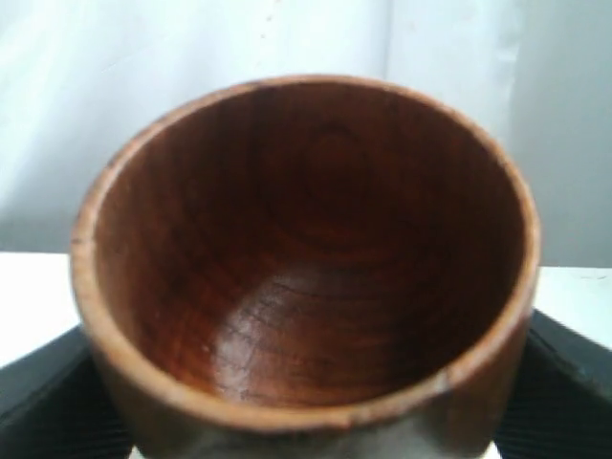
The depth of the surface at x=454, y=73 is 55 cm.
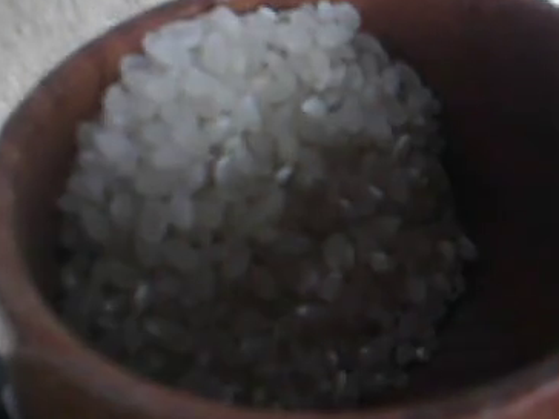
The depth of the surface at x=466, y=151 is 11 cm.
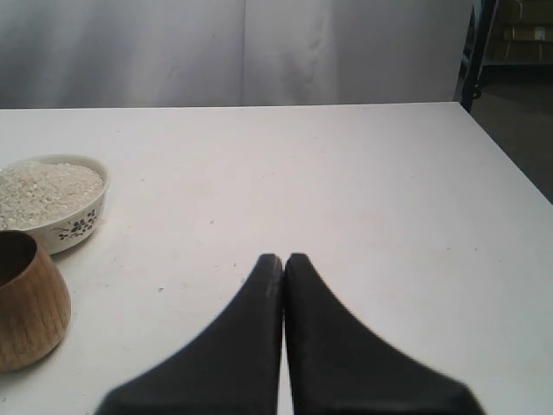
The depth of the surface at x=200, y=225 is 43 cm.
